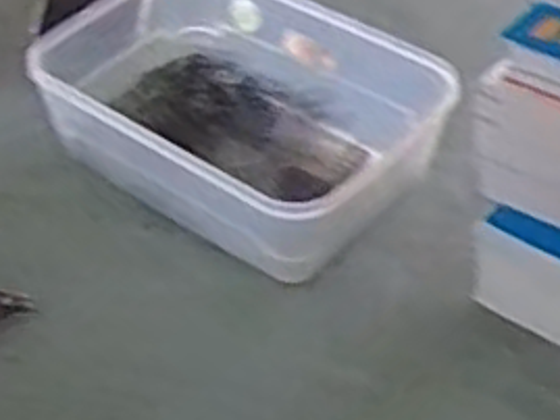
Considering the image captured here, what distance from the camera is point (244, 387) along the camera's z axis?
1.972 feet

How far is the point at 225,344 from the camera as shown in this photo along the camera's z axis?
62.4cm

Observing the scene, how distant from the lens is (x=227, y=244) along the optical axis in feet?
2.201

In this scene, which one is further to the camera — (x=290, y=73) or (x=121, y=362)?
(x=290, y=73)

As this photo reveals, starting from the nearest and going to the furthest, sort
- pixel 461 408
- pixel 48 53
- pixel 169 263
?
1. pixel 461 408
2. pixel 169 263
3. pixel 48 53

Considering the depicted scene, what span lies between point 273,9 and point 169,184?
0.157 metres

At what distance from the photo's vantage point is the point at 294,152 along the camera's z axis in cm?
75.8

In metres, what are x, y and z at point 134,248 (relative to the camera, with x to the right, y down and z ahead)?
(-0.086, 0.023, 0.695)

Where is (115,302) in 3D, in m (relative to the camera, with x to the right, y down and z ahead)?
(-0.092, 0.052, 0.656)

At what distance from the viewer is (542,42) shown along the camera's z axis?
1.755 feet

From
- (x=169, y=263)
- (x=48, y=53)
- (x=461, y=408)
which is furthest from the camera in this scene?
(x=48, y=53)

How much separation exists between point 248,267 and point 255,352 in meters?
0.077

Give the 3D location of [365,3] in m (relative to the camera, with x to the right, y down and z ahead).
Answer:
(0.068, -0.166, 0.960)

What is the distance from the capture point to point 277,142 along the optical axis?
0.767 m

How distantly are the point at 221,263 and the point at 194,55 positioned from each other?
202 millimetres

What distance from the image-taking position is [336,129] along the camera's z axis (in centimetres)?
75.2

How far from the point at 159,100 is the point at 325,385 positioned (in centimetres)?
28.0

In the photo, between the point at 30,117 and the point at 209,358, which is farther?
the point at 30,117

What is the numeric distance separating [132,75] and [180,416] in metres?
0.292

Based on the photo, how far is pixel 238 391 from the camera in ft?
1.967

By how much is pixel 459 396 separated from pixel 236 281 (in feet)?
0.466

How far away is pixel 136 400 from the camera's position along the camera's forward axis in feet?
2.002
